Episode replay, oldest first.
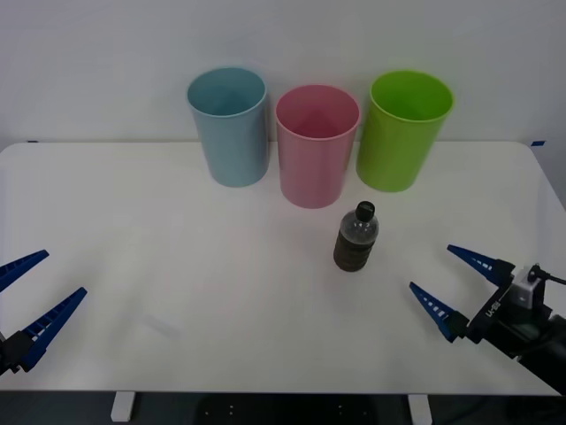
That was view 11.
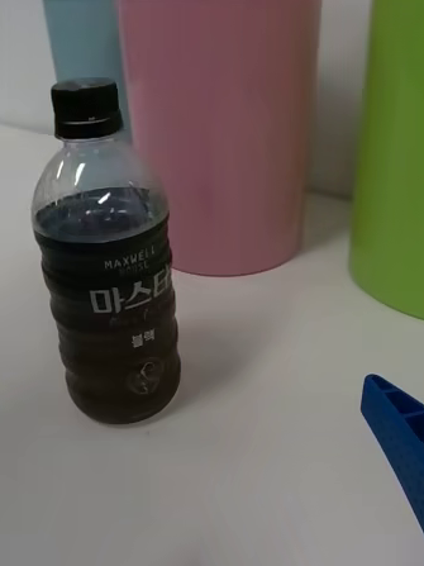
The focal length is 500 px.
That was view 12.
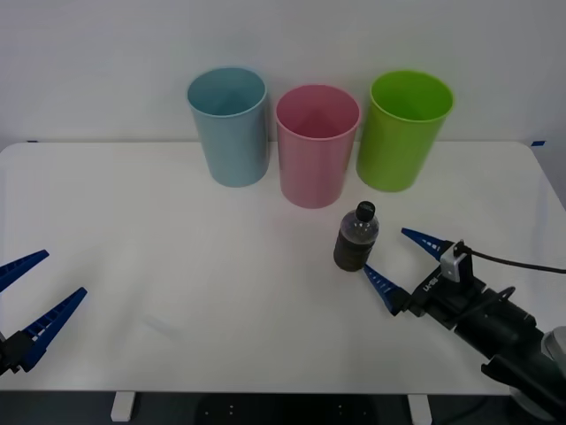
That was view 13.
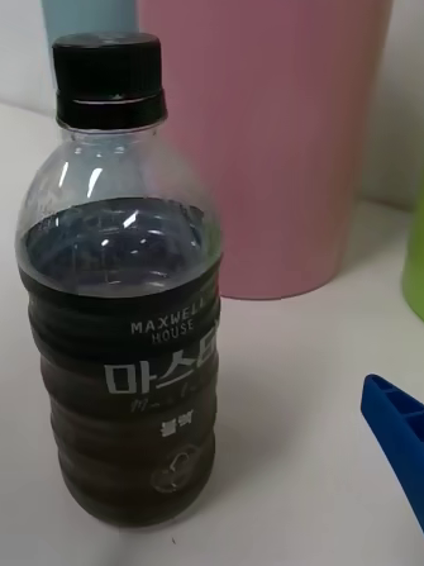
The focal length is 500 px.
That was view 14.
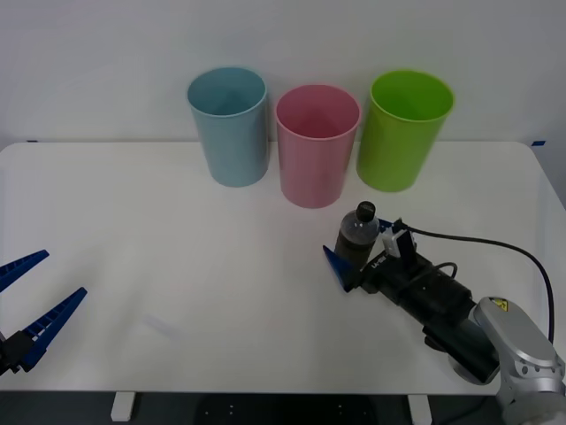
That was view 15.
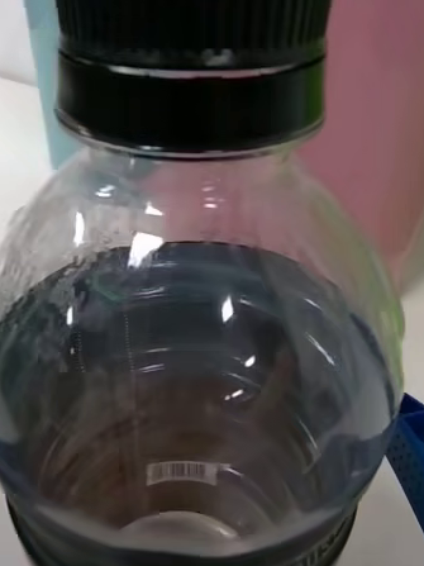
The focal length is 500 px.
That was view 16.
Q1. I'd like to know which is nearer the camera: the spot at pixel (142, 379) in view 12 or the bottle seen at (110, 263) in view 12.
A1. The bottle seen at (110, 263) in view 12

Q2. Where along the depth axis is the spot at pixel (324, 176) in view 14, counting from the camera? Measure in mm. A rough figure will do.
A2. Approx. 306mm

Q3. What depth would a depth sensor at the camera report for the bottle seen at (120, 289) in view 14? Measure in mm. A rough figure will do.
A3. Approx. 140mm

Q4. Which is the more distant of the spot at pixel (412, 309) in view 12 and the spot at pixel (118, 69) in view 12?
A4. The spot at pixel (118, 69) in view 12

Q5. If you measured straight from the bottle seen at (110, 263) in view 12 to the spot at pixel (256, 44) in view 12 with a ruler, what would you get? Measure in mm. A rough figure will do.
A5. Approx. 194mm

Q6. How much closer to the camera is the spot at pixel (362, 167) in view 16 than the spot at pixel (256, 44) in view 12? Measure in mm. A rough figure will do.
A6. 113mm

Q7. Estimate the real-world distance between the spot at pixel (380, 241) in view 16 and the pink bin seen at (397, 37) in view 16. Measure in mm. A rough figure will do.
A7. Approx. 94mm

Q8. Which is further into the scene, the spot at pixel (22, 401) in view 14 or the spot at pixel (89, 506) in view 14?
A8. The spot at pixel (22, 401) in view 14

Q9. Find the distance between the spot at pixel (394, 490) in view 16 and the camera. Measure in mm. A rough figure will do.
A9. Approx. 198mm

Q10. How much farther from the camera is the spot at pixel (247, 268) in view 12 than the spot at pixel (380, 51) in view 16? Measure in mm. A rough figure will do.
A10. 238mm

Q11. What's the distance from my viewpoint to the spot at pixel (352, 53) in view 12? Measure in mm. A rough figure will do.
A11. Approx. 481mm

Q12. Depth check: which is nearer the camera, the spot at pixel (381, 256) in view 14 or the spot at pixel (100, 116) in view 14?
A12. The spot at pixel (100, 116) in view 14

